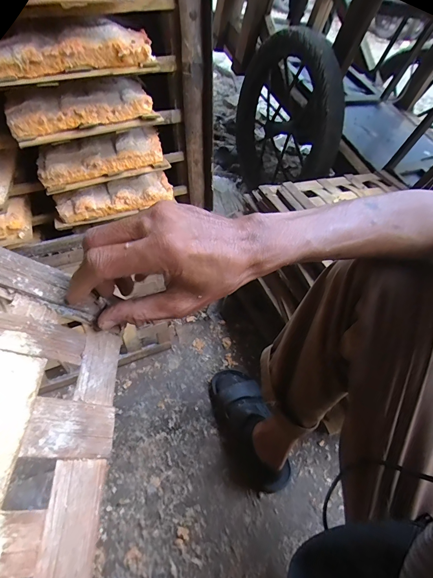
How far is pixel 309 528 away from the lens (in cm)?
62.4

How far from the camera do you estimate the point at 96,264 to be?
0.202 m

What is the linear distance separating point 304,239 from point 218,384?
0.557 metres

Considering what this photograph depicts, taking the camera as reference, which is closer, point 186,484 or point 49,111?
point 49,111

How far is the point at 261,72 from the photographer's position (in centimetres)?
121.3

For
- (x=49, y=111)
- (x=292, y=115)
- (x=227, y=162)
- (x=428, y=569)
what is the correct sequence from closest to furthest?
(x=428, y=569) → (x=49, y=111) → (x=292, y=115) → (x=227, y=162)

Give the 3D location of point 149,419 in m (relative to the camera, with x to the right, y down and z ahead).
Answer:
(-0.156, 0.303, 0.727)

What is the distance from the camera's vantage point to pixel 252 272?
0.862 feet

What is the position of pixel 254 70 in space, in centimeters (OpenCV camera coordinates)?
(14.9, -85.0, 121.9)

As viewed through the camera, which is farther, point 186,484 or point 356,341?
point 186,484

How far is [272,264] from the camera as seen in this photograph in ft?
0.864

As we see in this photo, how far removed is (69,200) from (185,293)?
1.474 feet

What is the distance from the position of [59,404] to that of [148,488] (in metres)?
0.548

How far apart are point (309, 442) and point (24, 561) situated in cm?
66.8

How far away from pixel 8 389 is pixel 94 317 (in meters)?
0.077

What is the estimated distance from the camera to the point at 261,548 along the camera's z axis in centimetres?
59.7

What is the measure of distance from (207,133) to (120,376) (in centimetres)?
58.7

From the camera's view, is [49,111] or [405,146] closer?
[49,111]

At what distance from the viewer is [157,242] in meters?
0.202

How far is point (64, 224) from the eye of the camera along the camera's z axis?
57.7 cm

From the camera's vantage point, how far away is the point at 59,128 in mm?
479

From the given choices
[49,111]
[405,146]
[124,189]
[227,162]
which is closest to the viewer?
[49,111]

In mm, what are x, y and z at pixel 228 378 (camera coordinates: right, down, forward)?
(29, 219, 766)
